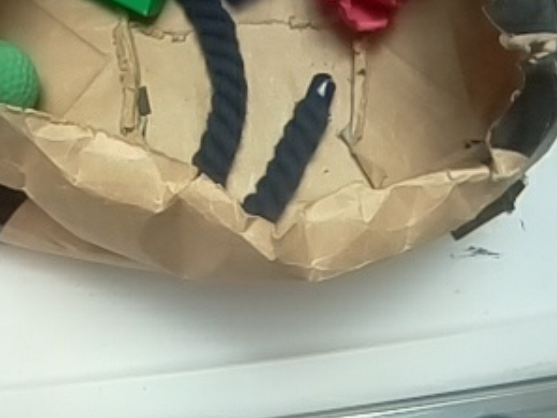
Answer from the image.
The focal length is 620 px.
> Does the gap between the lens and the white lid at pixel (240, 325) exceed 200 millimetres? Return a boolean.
true
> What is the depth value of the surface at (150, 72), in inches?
Around 12.0 inches.
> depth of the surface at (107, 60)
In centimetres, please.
Its depth is about 30.3 centimetres.
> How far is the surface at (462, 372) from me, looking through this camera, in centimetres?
It's roughly 30.8 centimetres from the lens.
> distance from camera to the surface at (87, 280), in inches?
It's roughly 11.5 inches from the lens.
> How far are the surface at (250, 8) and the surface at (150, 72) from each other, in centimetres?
Around 5.9 centimetres.
